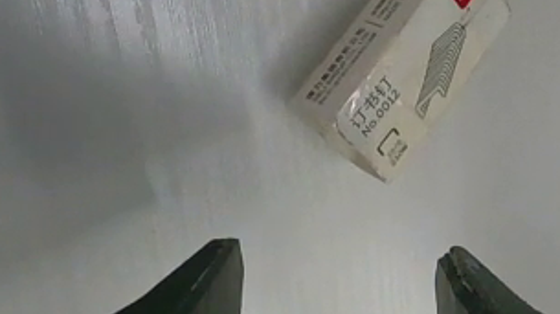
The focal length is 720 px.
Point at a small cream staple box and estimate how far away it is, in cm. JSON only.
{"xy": [392, 74], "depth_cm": 16.3}
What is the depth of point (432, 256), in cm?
22.8
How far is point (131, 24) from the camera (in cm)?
14.1
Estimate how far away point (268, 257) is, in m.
0.187
